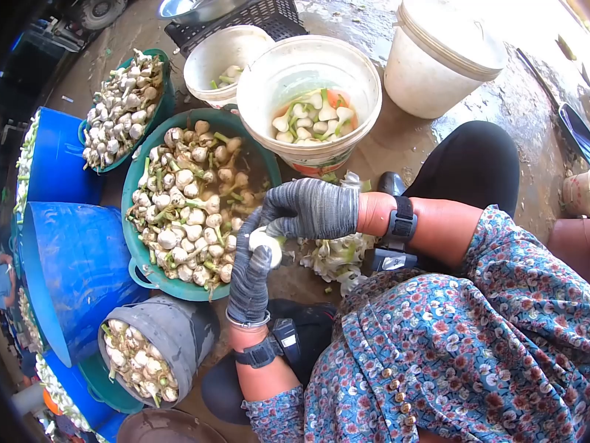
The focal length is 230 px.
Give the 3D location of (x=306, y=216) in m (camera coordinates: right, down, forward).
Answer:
(0.013, -0.006, 0.265)

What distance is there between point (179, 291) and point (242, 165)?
1.284 feet

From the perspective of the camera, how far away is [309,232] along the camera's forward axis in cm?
27.1

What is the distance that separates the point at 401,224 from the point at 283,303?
1.717 feet

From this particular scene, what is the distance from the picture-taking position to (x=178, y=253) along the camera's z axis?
559 millimetres

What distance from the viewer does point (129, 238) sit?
0.590 m

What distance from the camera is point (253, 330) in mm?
286

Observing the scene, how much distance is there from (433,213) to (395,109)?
1.846 ft

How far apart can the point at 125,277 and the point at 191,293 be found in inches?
12.99

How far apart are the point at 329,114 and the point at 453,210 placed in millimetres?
459

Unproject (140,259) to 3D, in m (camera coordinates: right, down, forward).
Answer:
(-0.491, 0.117, 0.590)

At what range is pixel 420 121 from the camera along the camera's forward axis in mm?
632

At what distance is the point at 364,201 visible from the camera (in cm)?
26.2

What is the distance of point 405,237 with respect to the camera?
0.250 meters

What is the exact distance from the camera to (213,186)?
23.34 inches

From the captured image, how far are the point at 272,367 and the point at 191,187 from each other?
493 mm

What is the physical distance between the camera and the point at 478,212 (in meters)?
0.227

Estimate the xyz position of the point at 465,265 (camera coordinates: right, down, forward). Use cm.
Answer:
(22.4, 5.8, 23.3)
